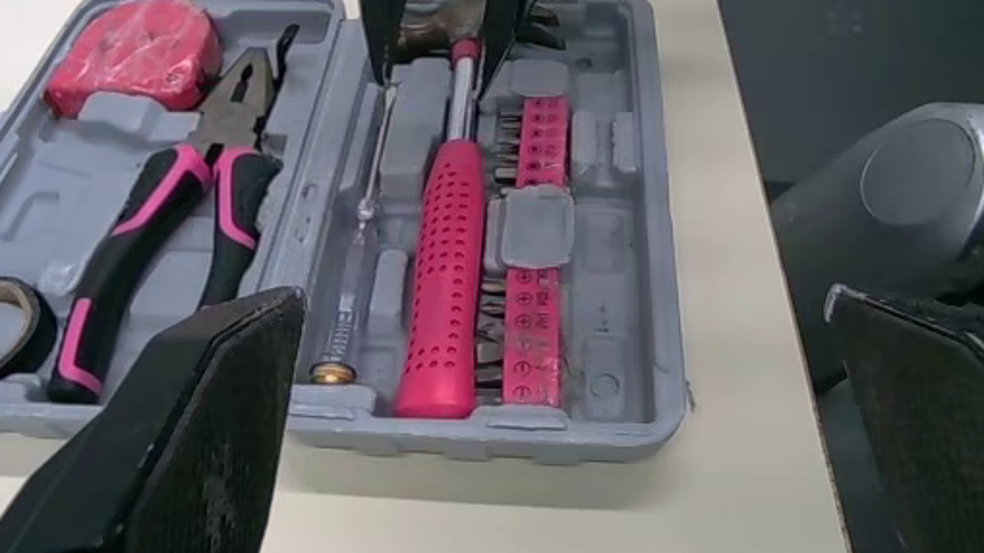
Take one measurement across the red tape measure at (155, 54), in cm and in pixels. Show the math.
Physical span ≈ 6.4 cm
Endpoints: (62, 59), (221, 51)
Span in pixels = √((221 - 62)² + (59 - 51)²) = 159 px
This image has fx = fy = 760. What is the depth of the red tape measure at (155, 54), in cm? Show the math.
Distance = focal length × physical span / span in pixels = 760 × 6.4 / 159 = 30.6 cm
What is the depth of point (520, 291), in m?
0.24
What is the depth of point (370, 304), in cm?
24.6
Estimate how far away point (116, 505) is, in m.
0.06
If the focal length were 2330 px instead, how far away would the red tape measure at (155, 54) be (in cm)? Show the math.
Distance = focal length × physical span / span in pixels = 2330 × 6.4 / 159 = 93.8 cm
